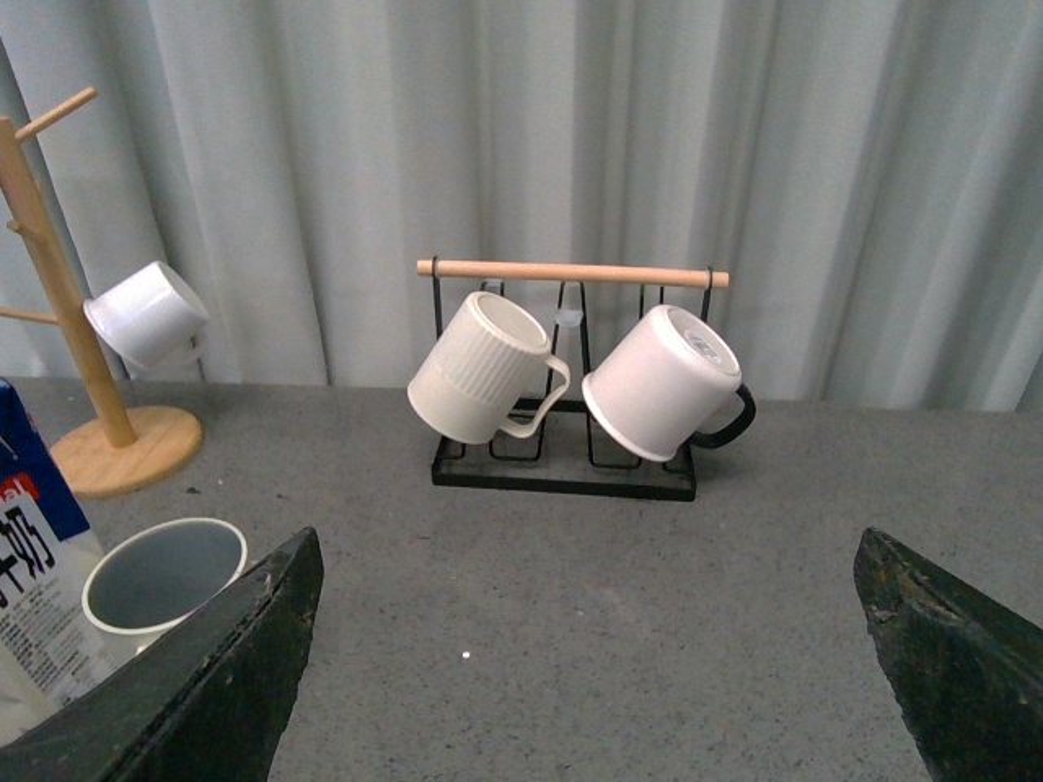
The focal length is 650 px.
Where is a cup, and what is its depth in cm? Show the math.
Pixel: (465, 390)
Edge pixels: (452, 439), (533, 318)
Span in pixels = √((533 - 452)² + (439 - 318)²) = 146 px
True span ≈ 11.4 cm
Distance = focal length × true span / span in pixels = 650 × 11.4 / 146 = 50.8 cm
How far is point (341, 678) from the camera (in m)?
0.397
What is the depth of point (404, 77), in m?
0.539
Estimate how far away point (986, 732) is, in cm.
7.4
